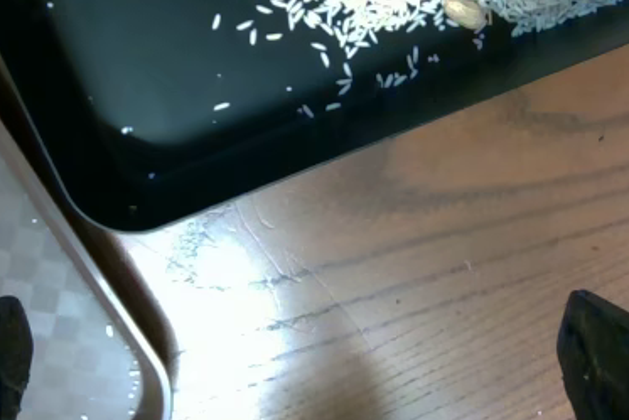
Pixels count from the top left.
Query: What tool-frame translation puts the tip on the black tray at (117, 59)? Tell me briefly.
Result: 69 millimetres to the left, 8 millimetres up and 147 millimetres forward in the hand's frame.
